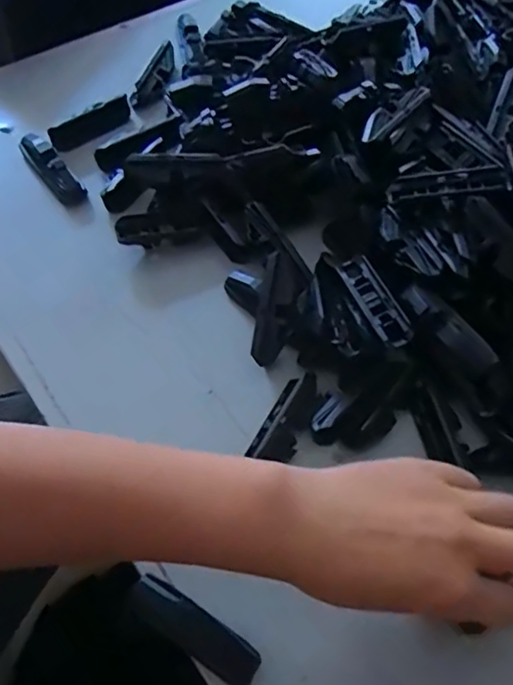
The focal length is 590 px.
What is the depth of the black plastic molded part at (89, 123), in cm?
46.8
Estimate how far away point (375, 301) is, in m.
0.37
